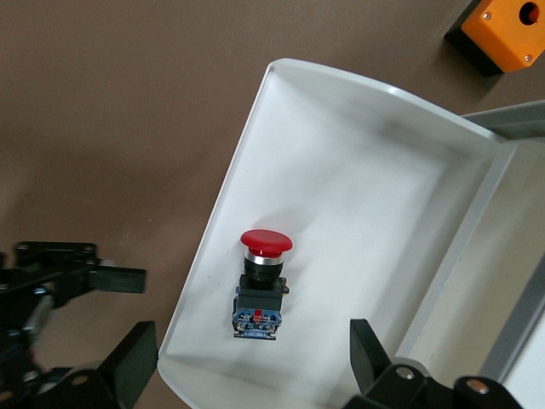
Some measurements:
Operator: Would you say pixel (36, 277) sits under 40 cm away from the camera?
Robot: Yep.
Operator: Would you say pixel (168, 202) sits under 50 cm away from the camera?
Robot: Yep.
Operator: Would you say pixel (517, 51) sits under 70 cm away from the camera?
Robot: Yep.
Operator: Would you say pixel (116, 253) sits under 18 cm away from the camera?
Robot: Nope.
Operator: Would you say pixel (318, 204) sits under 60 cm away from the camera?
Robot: Yep.
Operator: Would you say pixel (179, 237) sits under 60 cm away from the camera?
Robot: Yep.
